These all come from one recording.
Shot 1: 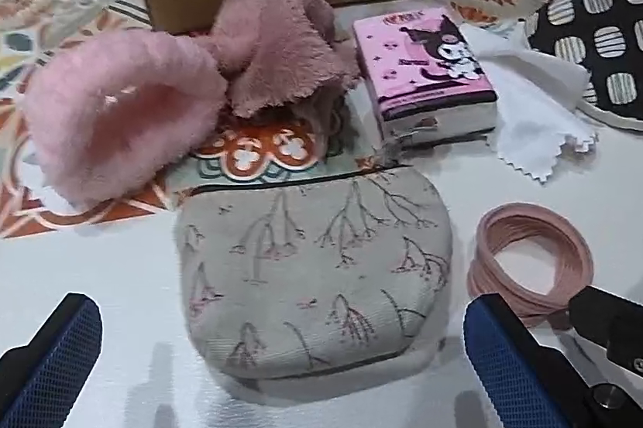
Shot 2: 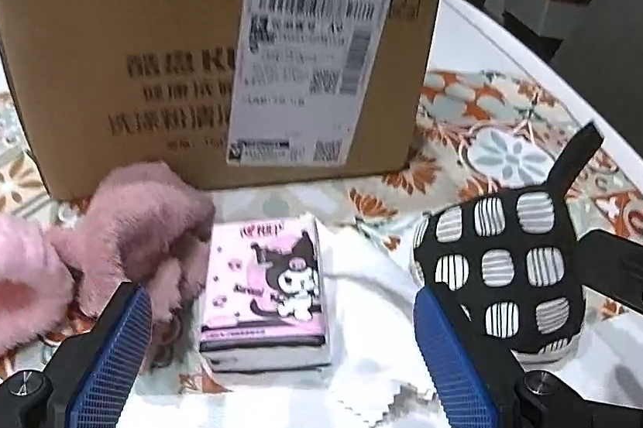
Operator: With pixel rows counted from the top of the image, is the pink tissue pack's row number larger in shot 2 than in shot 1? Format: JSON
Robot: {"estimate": "yes"}
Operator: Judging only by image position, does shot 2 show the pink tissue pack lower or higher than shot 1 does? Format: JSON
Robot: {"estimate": "lower"}
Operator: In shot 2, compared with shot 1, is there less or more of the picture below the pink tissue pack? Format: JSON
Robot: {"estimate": "less"}
